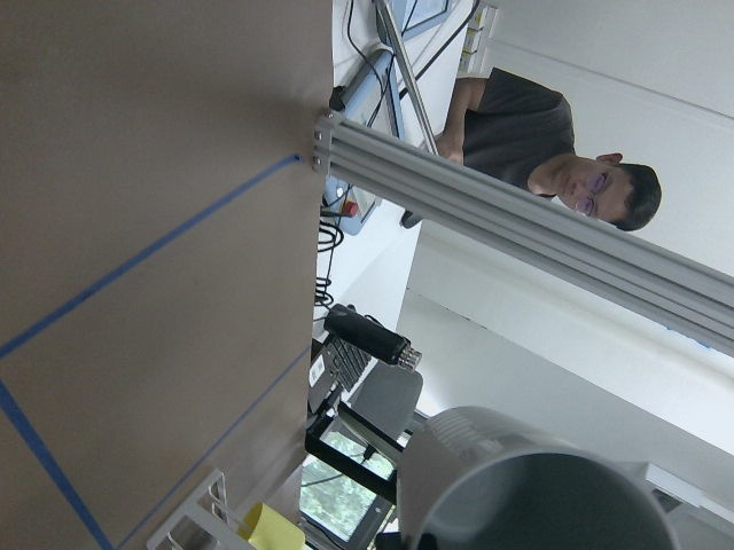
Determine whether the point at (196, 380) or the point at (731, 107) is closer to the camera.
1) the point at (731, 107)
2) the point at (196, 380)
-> 2
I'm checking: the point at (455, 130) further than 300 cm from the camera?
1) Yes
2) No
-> 2
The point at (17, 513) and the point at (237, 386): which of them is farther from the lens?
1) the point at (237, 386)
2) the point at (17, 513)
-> 1
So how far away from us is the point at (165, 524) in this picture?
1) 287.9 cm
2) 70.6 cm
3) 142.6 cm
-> 2
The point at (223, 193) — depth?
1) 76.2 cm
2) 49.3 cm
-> 2
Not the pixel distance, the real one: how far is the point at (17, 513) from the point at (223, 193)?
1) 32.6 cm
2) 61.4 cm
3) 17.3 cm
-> 1
